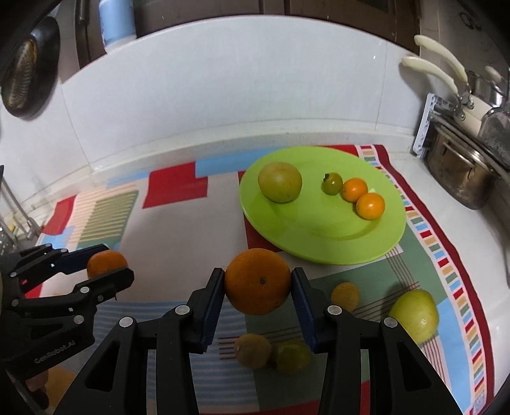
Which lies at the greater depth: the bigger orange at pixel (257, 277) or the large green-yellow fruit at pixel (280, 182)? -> The large green-yellow fruit
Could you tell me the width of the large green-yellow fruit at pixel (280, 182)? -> 50 mm
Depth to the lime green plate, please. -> 214 mm
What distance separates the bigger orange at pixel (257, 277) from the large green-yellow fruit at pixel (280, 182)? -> 134 mm
